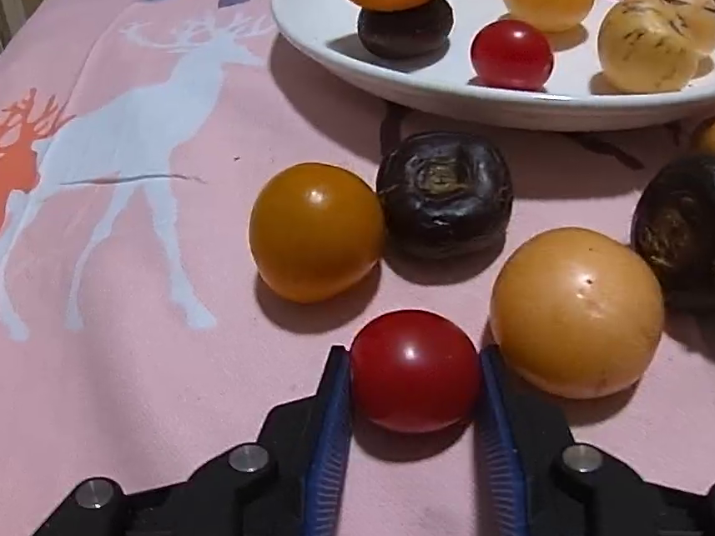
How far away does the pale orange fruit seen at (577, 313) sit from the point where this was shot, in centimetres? It's roughly 10cm from the lens.
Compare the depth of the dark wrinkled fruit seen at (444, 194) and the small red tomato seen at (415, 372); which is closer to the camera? The small red tomato sits closer.
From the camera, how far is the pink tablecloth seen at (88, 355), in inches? Its depth is about 5in.
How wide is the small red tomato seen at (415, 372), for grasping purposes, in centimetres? 3cm, roughly.
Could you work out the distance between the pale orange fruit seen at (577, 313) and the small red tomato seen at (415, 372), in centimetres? It comes to 4cm.
